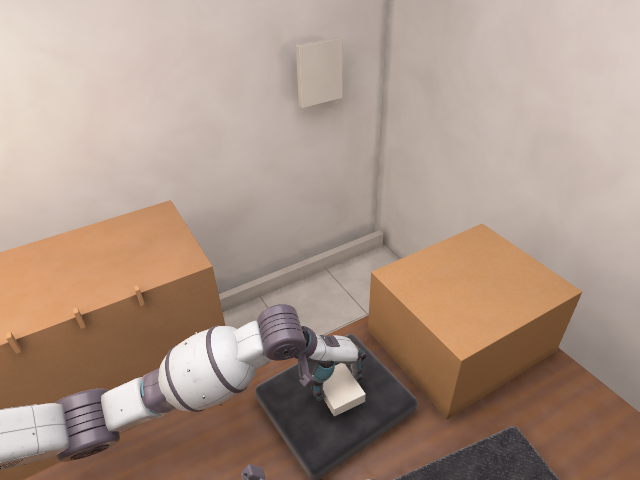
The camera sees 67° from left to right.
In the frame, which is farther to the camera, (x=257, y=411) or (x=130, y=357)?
(x=130, y=357)

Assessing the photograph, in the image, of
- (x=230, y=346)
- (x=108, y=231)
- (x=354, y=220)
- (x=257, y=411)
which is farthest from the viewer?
(x=354, y=220)

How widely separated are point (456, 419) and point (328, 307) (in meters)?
1.332

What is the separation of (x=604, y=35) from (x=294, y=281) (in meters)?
1.725

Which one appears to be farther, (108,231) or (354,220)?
(354,220)

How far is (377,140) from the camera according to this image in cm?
248.7

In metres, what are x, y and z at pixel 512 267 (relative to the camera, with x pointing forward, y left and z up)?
(1.204, -0.479, -0.068)

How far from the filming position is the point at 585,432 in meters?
1.091

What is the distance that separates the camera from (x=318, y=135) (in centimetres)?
227.7

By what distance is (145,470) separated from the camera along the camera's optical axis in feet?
3.439

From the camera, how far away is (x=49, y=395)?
1350 mm

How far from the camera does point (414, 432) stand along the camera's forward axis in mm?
1101

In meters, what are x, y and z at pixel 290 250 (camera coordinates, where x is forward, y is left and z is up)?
(2.587, 0.158, -0.056)

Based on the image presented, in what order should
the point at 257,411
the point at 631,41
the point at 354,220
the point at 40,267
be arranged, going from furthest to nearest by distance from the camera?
the point at 354,220, the point at 40,267, the point at 631,41, the point at 257,411

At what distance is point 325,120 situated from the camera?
7.387ft

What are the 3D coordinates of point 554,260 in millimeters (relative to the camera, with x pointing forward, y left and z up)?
(1771, -859, -75)

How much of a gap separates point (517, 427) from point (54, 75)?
171.5 centimetres

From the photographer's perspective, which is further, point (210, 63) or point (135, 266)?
point (210, 63)

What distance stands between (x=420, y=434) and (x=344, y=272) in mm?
1555

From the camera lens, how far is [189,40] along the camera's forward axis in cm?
175.2

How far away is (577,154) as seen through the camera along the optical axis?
154.7 cm

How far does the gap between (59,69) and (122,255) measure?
0.678 meters

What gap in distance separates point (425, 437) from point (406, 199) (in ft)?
5.032
